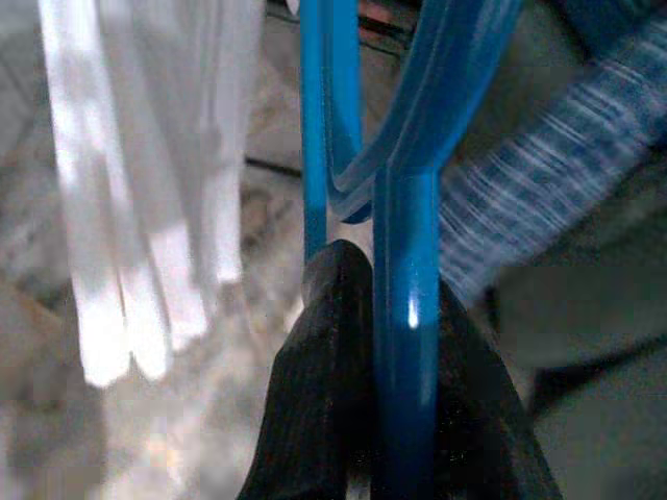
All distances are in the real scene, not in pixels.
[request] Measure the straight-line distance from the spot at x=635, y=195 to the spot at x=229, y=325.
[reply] 64.0 cm
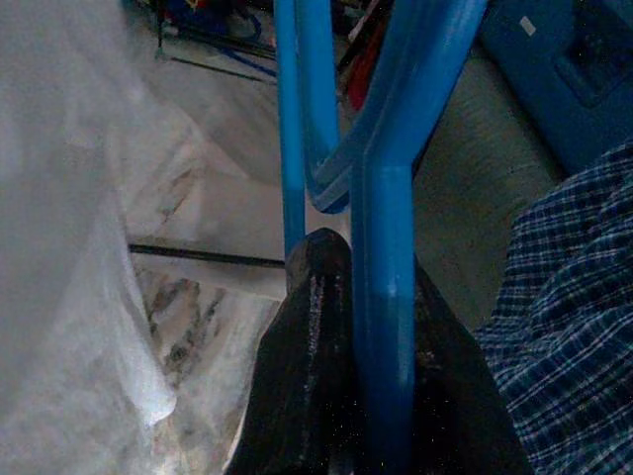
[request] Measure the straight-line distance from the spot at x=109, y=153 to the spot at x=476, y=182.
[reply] 72.6 cm
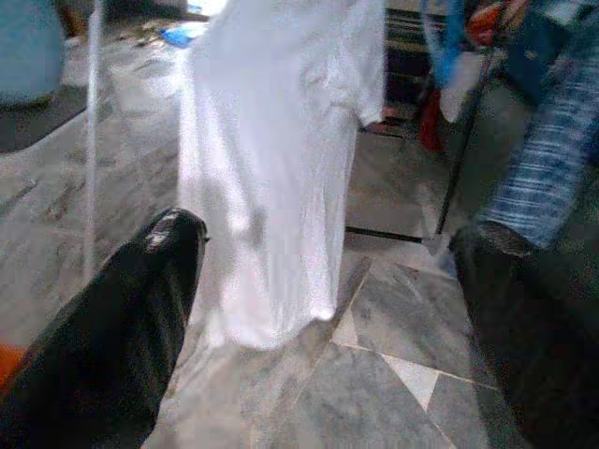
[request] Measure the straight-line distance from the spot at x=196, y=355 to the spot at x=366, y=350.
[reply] 37.3 cm
